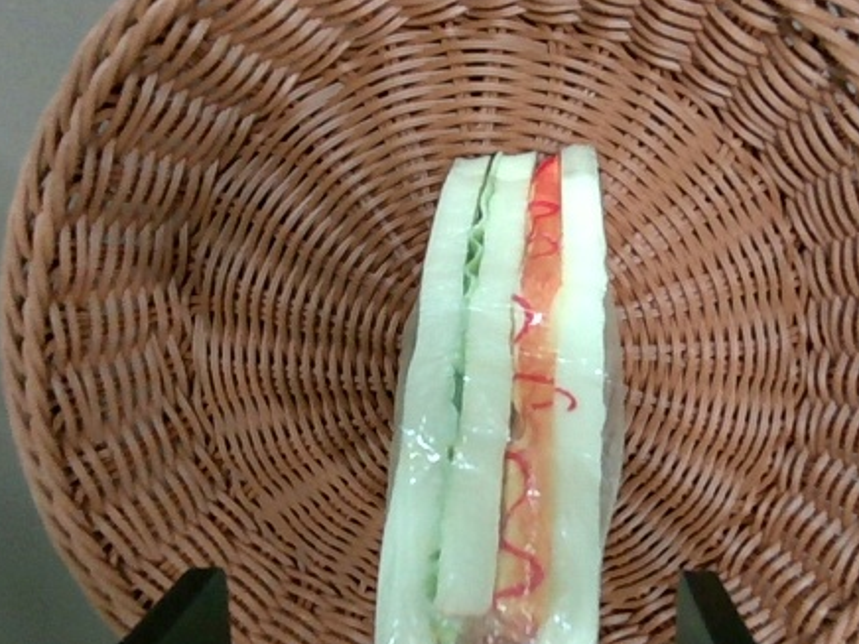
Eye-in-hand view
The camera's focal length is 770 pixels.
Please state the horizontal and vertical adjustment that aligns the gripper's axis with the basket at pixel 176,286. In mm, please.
105 mm to the left, 52 mm up.
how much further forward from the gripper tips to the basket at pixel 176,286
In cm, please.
11.2 cm.
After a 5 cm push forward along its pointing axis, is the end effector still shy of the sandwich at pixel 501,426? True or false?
False.
